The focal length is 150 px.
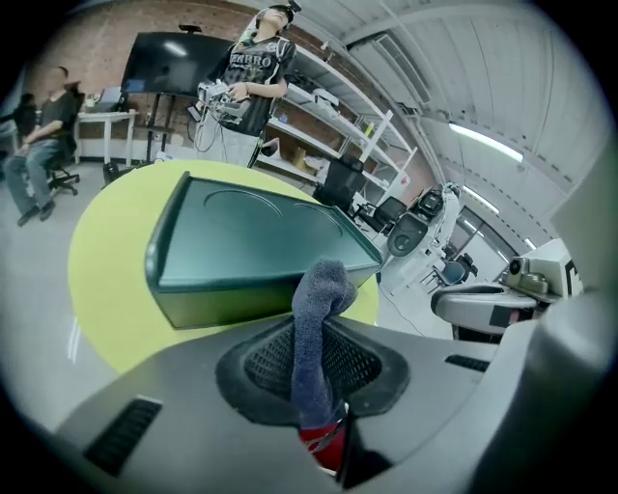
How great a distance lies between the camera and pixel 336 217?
254mm

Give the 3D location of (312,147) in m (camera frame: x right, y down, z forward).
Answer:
(0.071, -1.649, 2.206)

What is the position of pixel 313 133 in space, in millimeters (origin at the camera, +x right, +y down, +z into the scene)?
(86, -1849, 2094)

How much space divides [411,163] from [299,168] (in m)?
3.558

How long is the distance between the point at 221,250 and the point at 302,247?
0.074 m

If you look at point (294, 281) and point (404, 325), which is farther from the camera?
point (404, 325)

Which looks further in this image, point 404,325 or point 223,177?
point 404,325

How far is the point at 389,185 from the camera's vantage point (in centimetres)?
267.7

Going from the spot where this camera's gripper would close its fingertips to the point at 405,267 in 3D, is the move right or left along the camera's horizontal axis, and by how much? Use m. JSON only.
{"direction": "right", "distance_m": 1.221}

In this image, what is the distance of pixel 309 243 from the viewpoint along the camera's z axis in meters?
0.153

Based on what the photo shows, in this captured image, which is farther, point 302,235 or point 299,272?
point 302,235

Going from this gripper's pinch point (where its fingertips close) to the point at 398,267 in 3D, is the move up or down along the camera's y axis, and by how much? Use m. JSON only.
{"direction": "down", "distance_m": 0.241}

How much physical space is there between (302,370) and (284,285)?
6.8 cm

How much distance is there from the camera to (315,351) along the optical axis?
0.090 meters

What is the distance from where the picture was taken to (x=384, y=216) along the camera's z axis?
2.552 meters

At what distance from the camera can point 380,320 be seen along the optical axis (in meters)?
1.355

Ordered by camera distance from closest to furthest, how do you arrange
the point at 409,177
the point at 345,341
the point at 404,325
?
the point at 345,341
the point at 404,325
the point at 409,177

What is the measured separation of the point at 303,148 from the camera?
2.168m

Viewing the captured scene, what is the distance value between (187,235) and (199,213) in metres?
0.028

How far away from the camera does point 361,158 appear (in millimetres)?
1996

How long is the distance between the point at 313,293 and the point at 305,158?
2013 mm

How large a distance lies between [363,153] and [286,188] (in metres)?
2.080

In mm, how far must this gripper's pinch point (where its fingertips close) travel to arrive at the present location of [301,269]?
37

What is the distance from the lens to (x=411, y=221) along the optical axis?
4.103 ft

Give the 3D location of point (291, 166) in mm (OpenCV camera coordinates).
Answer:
(-226, -1040, 1802)

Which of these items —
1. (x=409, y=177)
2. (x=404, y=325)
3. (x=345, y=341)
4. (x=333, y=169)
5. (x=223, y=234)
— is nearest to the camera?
(x=345, y=341)

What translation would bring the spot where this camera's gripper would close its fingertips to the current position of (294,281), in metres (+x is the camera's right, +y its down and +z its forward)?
(-0.018, -0.024, 0.003)
